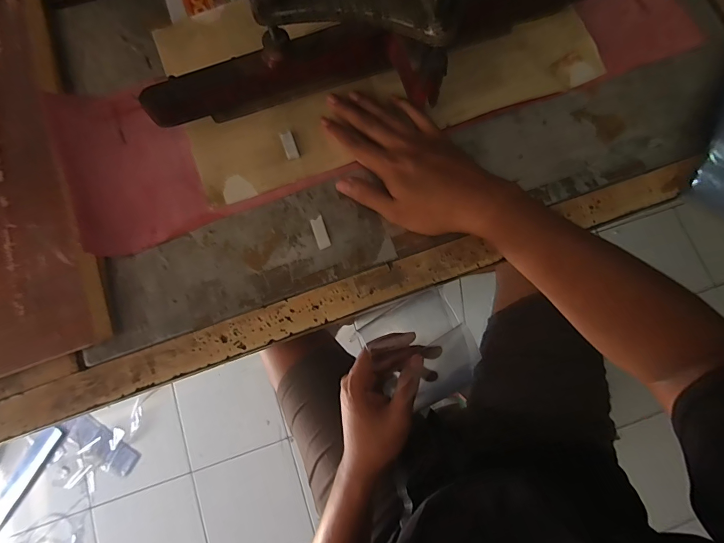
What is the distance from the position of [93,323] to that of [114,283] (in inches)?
1.56

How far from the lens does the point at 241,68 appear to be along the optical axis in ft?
1.13

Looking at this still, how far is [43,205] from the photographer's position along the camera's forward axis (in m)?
0.36

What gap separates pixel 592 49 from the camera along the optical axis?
42.1 cm

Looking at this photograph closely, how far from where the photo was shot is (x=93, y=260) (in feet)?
1.15

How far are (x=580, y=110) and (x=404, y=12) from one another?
0.791 ft

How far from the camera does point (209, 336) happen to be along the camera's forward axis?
1.167 ft

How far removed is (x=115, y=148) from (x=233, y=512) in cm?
117.1

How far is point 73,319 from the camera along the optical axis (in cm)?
34.4

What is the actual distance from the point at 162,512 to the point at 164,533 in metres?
0.06

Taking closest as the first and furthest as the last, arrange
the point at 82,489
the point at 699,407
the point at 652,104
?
the point at 699,407 → the point at 652,104 → the point at 82,489

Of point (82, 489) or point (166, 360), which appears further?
point (82, 489)

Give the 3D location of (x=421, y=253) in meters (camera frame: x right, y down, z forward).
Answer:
(0.059, -0.018, 0.375)

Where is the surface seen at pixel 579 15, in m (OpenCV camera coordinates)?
(0.247, -0.291, 0.430)

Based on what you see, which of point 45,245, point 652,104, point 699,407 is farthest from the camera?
point 652,104

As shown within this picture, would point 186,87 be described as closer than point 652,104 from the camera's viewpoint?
Yes

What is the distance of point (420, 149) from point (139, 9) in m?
0.36

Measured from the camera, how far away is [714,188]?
37.2 cm

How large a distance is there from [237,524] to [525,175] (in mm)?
1282

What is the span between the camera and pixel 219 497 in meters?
1.17

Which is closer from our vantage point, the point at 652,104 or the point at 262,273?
the point at 262,273

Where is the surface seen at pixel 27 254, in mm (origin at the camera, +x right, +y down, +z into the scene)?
(-314, -16, 356)

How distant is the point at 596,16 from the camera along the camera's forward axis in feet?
1.41
